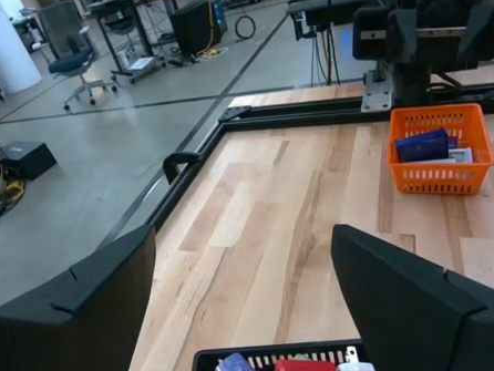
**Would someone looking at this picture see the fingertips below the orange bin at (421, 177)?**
Yes.

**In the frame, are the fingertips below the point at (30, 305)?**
No.

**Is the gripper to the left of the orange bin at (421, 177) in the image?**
Yes

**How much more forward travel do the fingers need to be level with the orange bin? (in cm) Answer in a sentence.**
Looking down the gripper's axis, the fingertips are behind the orange bin by 32.9cm.

